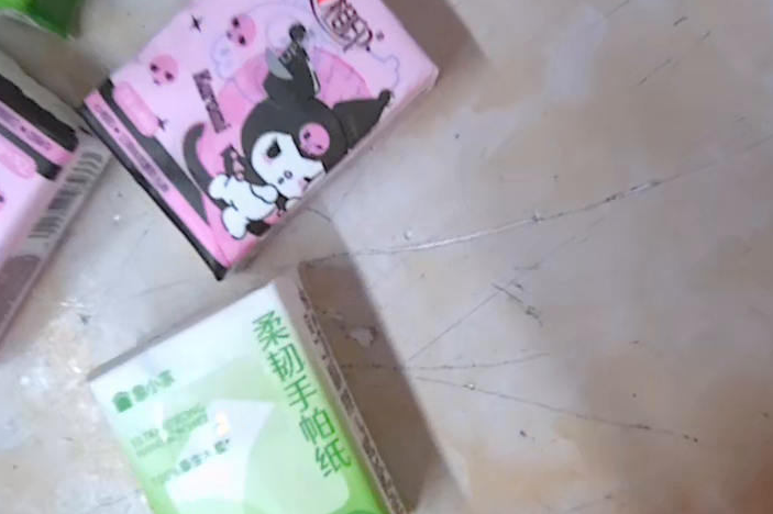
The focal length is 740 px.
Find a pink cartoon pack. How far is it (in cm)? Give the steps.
Position in the image: (279, 71)
Edge pixels: (184, 9), (333, 171)
Span in the image = sqrt((333 - 184)^2 + (171 - 9)^2) = 220 px
True span ≈ 5.2 cm
Distance = focal length * true span / span in the image = 740 * 5.2 / 220 = 17.5 cm
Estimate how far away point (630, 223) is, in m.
0.21
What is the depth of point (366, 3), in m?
0.18
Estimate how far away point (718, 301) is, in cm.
20.8
